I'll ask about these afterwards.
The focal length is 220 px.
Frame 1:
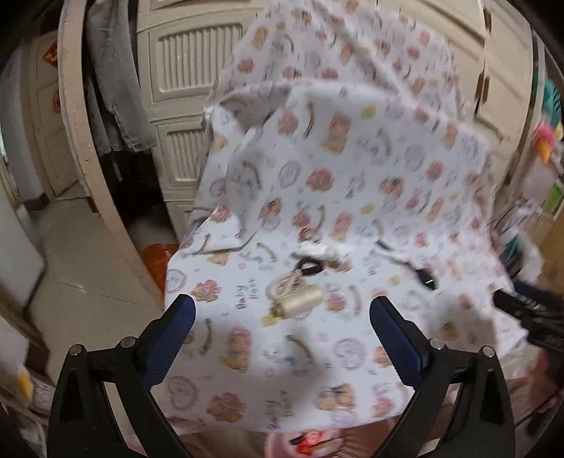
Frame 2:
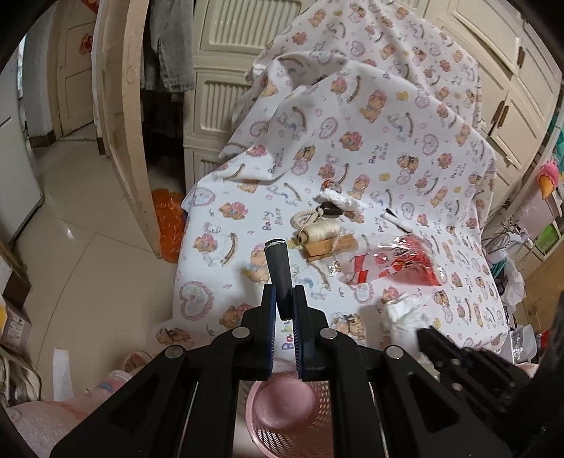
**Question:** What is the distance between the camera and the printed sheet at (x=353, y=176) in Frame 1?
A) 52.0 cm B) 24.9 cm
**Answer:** B

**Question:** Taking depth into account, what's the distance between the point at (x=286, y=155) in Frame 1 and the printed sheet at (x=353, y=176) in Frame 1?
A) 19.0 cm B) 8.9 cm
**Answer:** B

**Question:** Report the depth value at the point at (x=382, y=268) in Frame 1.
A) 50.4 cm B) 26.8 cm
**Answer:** B

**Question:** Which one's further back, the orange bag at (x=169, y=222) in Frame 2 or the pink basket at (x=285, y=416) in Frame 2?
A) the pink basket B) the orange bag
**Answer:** B

